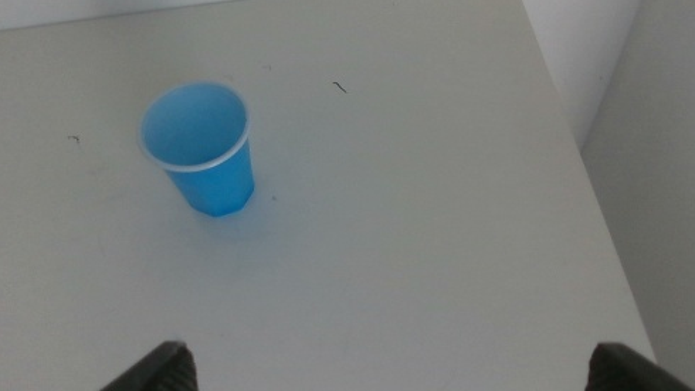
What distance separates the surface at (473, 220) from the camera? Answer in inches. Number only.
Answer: 18.1
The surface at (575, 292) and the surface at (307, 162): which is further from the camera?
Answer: surface at (307, 162)
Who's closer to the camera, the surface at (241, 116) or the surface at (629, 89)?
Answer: surface at (241, 116)
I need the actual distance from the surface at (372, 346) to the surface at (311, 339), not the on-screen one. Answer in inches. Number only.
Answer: 1.6
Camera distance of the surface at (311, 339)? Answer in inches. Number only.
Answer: 16.5
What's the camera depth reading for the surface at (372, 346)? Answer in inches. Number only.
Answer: 16.3
